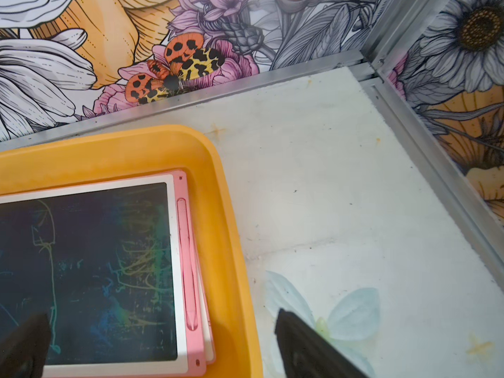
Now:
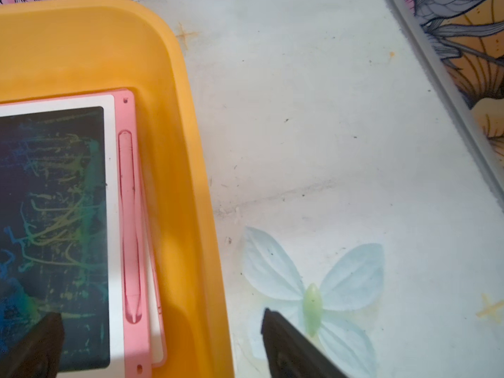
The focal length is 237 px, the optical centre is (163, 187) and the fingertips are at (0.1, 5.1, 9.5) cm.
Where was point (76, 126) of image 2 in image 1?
[149, 195]
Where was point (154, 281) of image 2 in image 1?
[205, 302]
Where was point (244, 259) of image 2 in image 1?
[266, 295]
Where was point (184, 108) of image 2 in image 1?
[221, 186]
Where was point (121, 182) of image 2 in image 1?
[180, 233]
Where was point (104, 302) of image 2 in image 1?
[172, 315]
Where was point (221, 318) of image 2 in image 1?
[253, 331]
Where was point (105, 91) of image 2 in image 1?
[166, 171]
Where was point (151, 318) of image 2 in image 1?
[204, 328]
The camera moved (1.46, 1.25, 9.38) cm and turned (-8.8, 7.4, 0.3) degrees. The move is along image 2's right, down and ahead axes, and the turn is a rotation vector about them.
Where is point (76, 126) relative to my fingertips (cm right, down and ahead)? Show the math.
Match in image 1: (149, 195)
Lens distortion: small
Corrected for the turn = (149, 195) rotated by (8.8, -7.4, -0.3) degrees = (118, 158)
Shift in x = 118 - 76 = 42 px
Pixels from centre = 118 - 163 = -45 px
Depth = (focal length * move right - pixels from centre * move ahead) / shift = (237 * 1.46 - (-45) * 9.38) / 42 = (346.02 - (-422.1)) / 42 = 768.12 / 42 = 18.3 cm
Right of the camera ≈ -6.7 cm
Down from the camera ≈ -4.4 cm
Offset = (right, down, depth) - fingertips = (-6.7, -4.4, 18.3) - (0.1, 5.1, 9.5) = (-6.8, -9.5, 8.8) cm
Between the fingers? no
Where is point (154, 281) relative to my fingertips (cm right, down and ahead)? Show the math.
Match in image 1: (205, 302)
Lens distortion: small, but non-square pixels can throw off triangulation
Estimated depth ≈ 16.0 cm
Right of the camera ≈ -0.6 cm
Down from the camera ≈ 6.0 cm
Offset = (right, down, depth) - fingertips = (-0.6, 6.0, 16.0) - (0.1, 5.1, 9.5) = (-0.7, 0.9, 6.5) cm
Between the fingers? no
